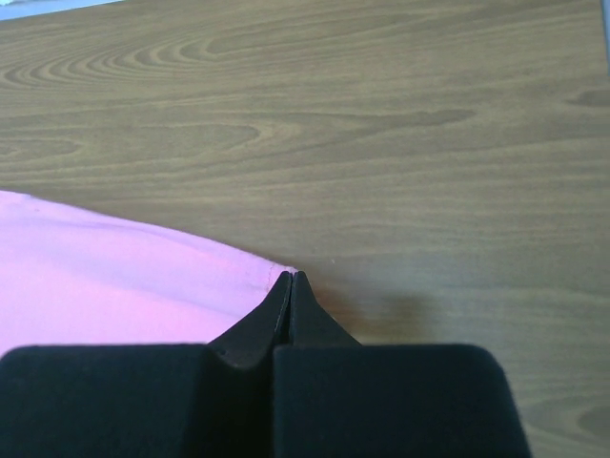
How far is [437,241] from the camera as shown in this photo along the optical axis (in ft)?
0.69

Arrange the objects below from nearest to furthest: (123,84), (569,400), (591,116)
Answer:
1. (569,400)
2. (591,116)
3. (123,84)

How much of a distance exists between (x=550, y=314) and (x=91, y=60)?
0.38m

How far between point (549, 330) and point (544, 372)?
21mm

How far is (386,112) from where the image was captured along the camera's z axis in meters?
0.24

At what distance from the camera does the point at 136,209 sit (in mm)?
267

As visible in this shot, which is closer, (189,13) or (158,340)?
(158,340)

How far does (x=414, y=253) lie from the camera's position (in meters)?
0.21

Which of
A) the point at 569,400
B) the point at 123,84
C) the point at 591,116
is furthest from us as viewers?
the point at 123,84

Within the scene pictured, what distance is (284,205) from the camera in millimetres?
240

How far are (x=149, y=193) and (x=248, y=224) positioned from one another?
0.08m

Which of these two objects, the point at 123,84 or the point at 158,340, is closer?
the point at 158,340

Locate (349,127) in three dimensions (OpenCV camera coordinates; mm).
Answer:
(27, -67, 243)

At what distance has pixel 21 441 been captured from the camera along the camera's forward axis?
3.0 centimetres

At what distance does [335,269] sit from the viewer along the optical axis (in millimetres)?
222

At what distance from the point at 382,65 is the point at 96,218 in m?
0.23

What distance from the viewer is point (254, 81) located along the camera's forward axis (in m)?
0.27

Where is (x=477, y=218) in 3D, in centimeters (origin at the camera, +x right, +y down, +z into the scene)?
(9.5, -0.7, 21.0)

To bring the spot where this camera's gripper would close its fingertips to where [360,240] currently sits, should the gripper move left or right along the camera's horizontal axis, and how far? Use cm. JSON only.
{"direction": "right", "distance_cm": 3.7}

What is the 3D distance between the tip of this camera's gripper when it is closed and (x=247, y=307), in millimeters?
89

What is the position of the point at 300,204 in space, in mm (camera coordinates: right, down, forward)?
(-4, -17, 237)

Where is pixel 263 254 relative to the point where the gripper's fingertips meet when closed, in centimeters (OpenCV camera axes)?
(-2.2, -0.5, 8.6)

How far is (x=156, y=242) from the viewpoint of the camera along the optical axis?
255mm

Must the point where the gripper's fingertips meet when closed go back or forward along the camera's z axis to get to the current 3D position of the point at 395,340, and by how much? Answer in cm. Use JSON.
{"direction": "forward", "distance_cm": 5.5}

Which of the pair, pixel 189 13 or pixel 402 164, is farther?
pixel 189 13

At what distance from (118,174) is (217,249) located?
0.10m

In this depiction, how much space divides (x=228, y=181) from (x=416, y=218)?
0.12 m
